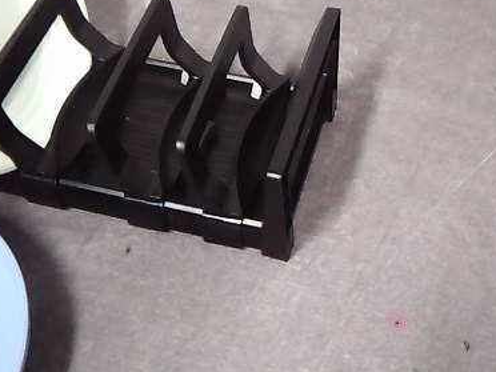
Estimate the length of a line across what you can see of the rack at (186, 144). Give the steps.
Real span ≈ 12.3 cm
Opposite edges: (126, 218), (173, 15)
Apparent span = √((173 − 126)² + (218 − 15)²) = 208 px
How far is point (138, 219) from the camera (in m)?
0.350
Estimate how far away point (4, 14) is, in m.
0.371
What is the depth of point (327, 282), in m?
0.335
